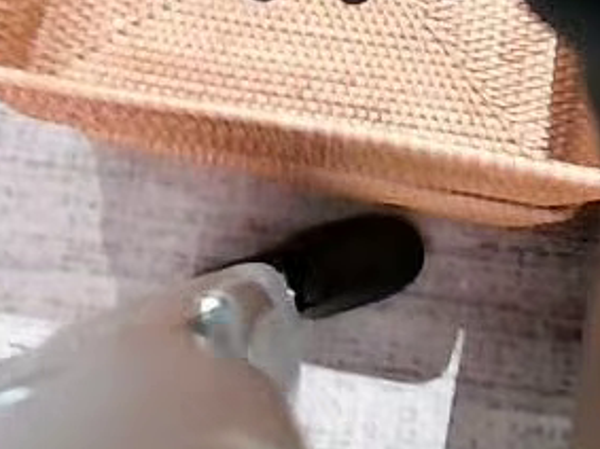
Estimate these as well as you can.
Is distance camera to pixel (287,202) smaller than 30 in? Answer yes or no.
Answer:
Yes.
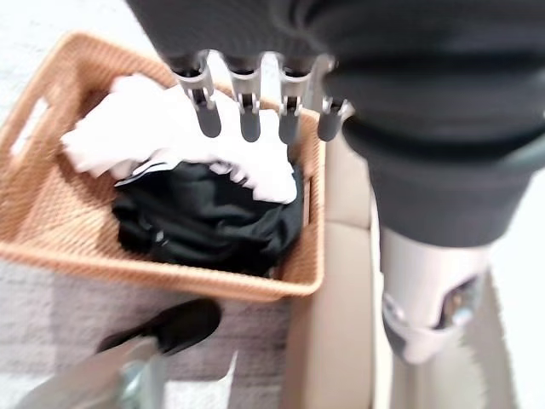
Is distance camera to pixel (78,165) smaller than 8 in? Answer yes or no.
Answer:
No.
